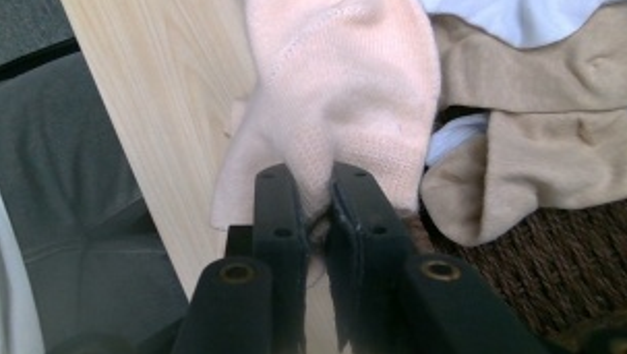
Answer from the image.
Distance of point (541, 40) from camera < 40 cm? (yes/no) Yes.
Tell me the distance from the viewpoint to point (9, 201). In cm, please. 39.2 cm.
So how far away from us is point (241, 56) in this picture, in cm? 32.0 cm.
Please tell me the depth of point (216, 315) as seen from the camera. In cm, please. 6.1 cm.
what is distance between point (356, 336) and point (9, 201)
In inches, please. 16.7 in.
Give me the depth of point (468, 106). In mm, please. 297 mm.
